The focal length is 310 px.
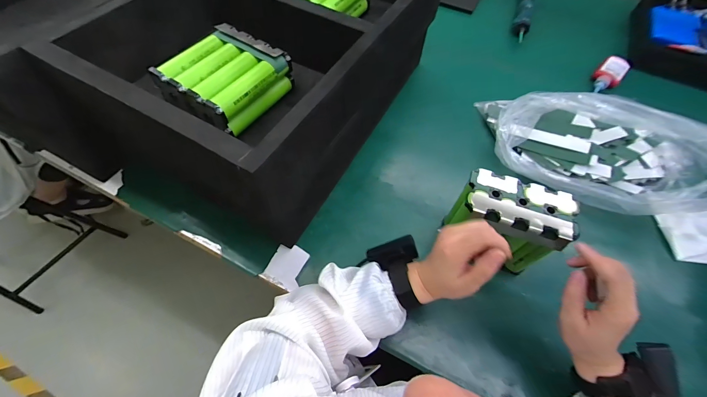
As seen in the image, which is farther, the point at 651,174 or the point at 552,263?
the point at 651,174

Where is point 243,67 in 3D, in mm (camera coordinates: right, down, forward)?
(-158, -188, 437)

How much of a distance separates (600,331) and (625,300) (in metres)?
0.042

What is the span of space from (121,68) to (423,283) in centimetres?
54.5

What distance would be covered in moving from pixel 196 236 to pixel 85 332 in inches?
40.15

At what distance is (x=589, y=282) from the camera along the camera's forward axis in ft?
1.138

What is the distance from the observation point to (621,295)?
318mm

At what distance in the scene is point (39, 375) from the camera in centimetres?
101.4

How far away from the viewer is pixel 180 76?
0.422m

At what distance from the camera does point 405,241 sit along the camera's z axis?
17.11 inches

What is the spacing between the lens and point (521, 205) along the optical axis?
15.50 inches

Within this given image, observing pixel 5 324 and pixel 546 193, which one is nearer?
pixel 546 193

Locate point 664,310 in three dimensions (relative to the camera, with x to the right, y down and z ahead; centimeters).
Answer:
(48.7, 17.6, 47.9)

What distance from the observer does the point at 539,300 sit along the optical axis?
18.53 inches

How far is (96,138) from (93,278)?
3.259 ft

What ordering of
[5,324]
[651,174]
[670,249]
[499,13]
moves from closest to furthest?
[670,249]
[651,174]
[499,13]
[5,324]

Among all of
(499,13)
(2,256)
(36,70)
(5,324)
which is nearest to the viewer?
(36,70)

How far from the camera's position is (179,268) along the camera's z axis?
1275 millimetres

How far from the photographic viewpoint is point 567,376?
16.44 inches

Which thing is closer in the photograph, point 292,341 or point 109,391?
point 292,341

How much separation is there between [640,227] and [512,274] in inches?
11.44

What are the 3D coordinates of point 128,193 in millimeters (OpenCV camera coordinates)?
(-403, -9, 548)

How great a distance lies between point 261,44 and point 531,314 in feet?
1.893
